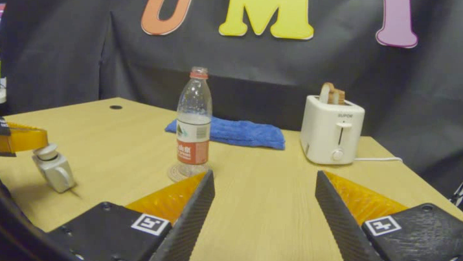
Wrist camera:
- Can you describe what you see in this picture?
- A light wooden table holds a clear bottle with a red and white label, a blue cloth, a white toaster with bread in it and a small pale container, with a dark curtain and colourful letters behind and black and orange gripper parts in front.
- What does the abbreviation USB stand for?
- Universal Serial Bus
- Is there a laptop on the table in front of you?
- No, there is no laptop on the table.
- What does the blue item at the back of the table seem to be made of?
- It seems to be made of soft fabric, like a towel.
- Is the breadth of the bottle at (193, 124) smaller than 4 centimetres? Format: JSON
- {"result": false}
